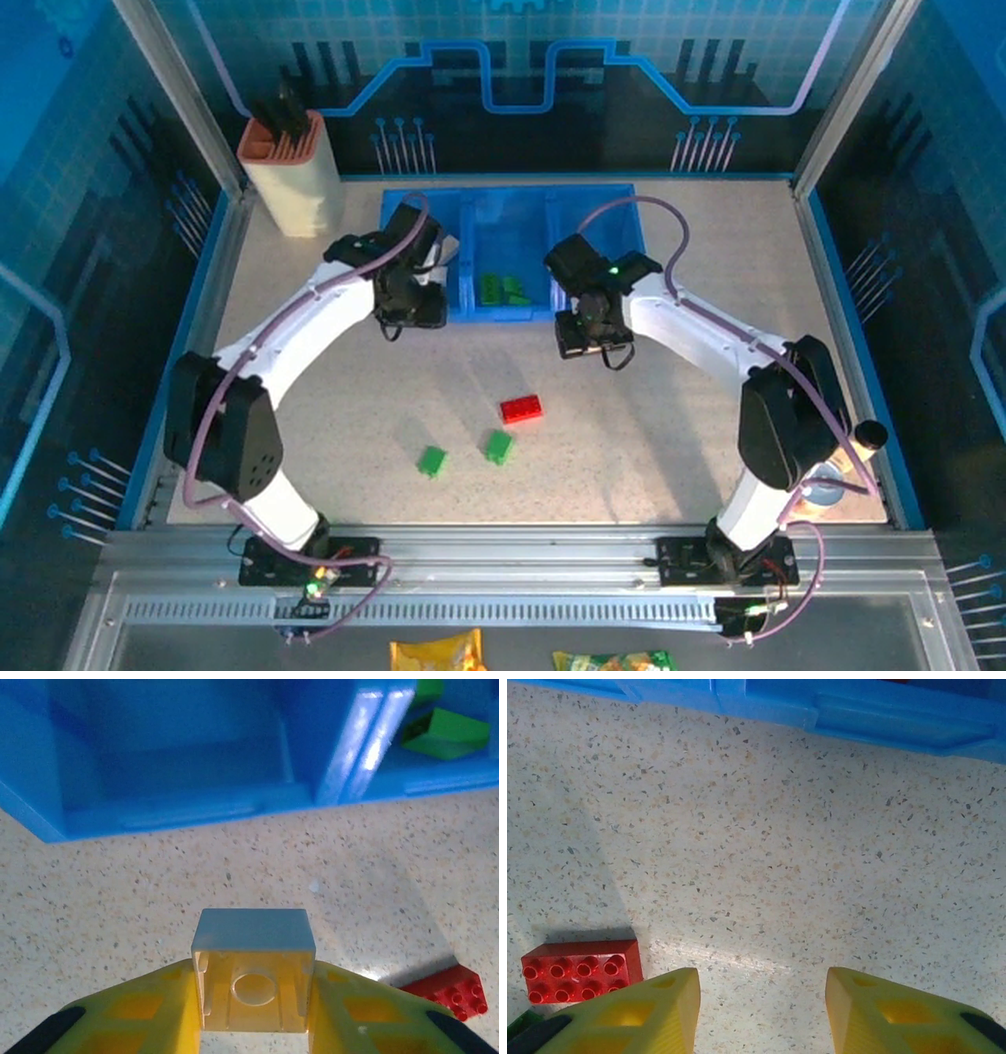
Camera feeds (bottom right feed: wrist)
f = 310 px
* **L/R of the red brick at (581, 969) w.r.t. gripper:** left
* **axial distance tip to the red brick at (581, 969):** 2.6 inches
